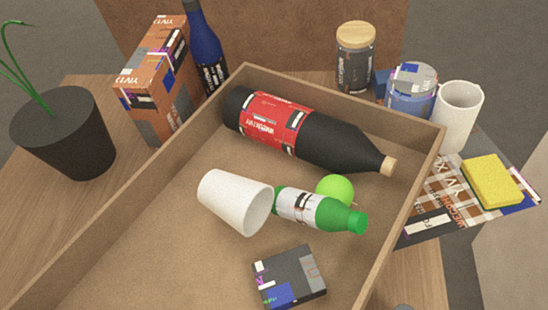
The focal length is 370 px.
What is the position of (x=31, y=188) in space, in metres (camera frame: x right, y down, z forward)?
(-0.465, 0.065, 0.721)

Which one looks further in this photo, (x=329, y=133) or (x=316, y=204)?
(x=329, y=133)

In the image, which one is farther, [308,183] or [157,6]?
[157,6]

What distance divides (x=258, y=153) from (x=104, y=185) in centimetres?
29.4

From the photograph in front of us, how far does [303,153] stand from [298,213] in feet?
0.392

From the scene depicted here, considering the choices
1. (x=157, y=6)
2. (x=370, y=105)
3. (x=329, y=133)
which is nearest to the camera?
(x=329, y=133)

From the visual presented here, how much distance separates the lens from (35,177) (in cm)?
73.8

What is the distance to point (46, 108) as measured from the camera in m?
0.627

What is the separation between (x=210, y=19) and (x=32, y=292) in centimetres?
79.2

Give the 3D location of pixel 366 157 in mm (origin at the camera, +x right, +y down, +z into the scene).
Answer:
(144, 4, 584)

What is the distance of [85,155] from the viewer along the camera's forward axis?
66.0cm

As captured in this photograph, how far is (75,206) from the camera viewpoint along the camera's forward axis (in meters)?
0.681

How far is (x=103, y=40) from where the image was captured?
256.8 centimetres

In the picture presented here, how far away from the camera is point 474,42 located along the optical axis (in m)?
2.074

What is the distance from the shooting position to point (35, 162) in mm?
762

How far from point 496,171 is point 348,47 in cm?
32.2

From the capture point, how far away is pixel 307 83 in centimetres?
69.4

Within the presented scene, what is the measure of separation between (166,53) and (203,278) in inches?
15.08

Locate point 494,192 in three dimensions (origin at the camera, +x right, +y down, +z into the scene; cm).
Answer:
(33.5, 5.7, 56.5)

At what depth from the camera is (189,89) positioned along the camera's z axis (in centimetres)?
75.4

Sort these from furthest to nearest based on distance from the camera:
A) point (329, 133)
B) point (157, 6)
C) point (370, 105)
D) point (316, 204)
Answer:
1. point (157, 6)
2. point (370, 105)
3. point (329, 133)
4. point (316, 204)

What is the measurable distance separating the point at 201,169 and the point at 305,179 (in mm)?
194
